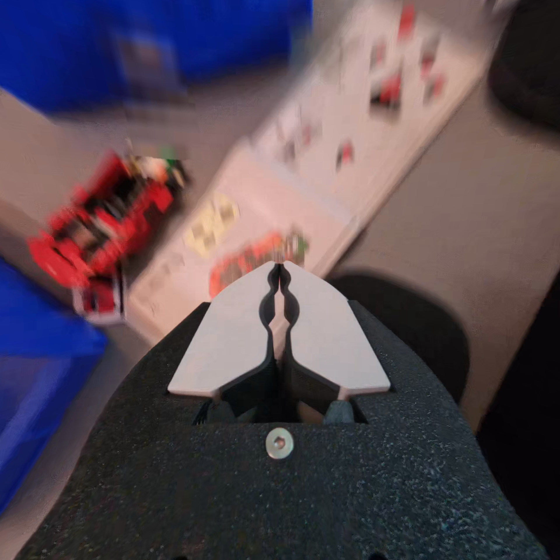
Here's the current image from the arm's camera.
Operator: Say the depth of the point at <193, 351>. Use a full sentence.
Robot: The point at <193, 351> lies at roughly 7.5 cm from the camera.
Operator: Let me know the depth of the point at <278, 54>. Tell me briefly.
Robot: The scene depth at the point at <278, 54> is 22.1 cm.
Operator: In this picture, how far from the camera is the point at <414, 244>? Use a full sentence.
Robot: The estimated depth of the point at <414, 244> from the camera is 19.7 cm.
